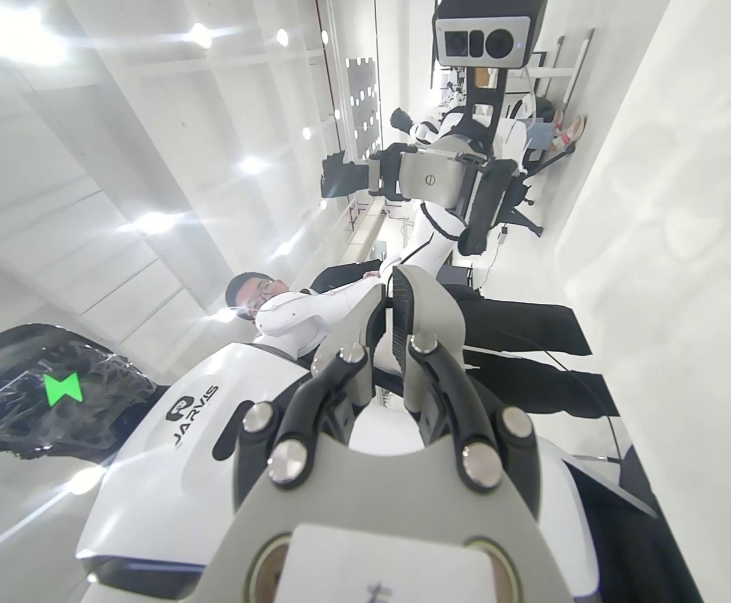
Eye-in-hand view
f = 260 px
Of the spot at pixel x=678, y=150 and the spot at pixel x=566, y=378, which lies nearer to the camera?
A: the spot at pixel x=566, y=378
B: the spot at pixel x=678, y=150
B
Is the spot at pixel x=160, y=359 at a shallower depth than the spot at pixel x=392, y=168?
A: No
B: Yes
A
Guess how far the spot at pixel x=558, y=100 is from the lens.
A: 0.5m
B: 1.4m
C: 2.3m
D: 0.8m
C
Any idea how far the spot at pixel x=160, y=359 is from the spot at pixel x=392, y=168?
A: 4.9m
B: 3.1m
A
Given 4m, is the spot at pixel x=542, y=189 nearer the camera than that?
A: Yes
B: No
A
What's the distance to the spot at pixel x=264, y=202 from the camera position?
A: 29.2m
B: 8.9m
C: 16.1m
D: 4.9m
D
